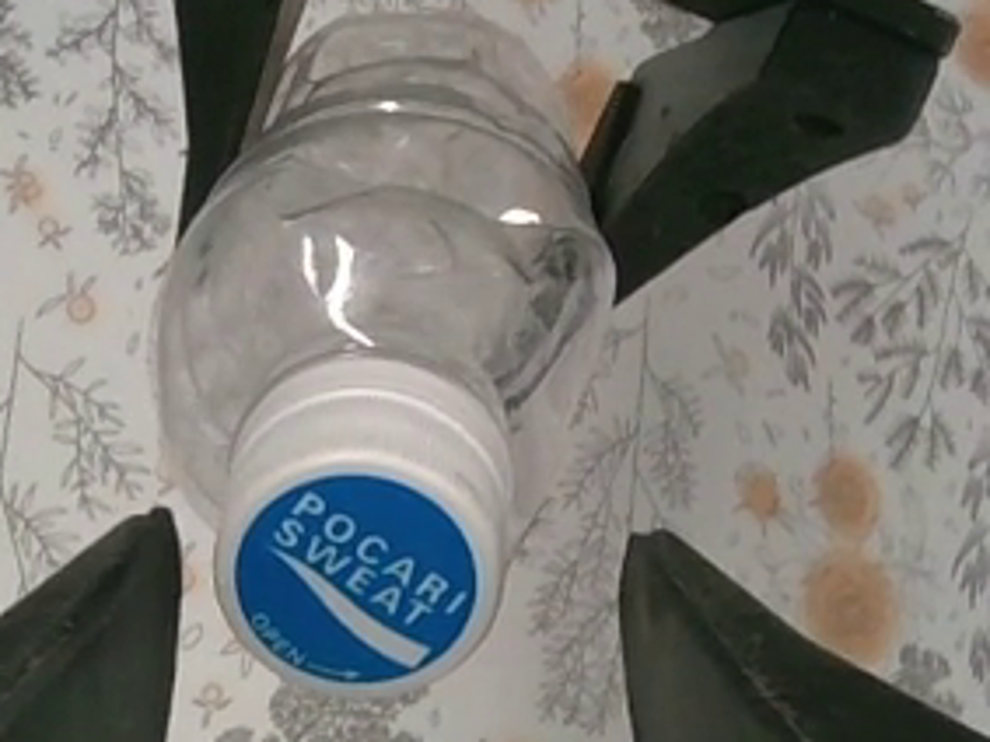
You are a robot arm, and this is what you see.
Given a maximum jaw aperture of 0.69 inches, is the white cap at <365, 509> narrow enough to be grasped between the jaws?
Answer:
No.
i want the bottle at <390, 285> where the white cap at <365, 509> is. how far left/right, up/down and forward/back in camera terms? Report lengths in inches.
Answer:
0.1 inches left; 0.9 inches down; 1.1 inches back.
